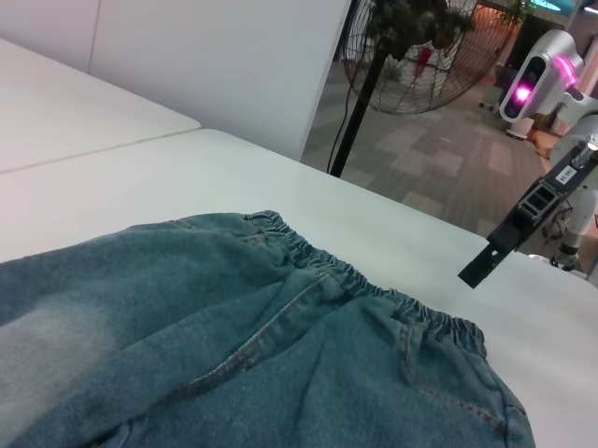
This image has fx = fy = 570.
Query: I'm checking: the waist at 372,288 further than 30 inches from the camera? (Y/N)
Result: N
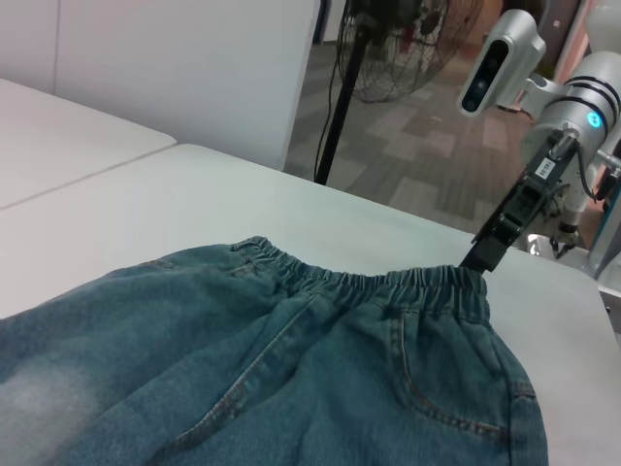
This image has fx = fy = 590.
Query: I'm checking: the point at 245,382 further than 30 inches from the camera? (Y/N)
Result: N
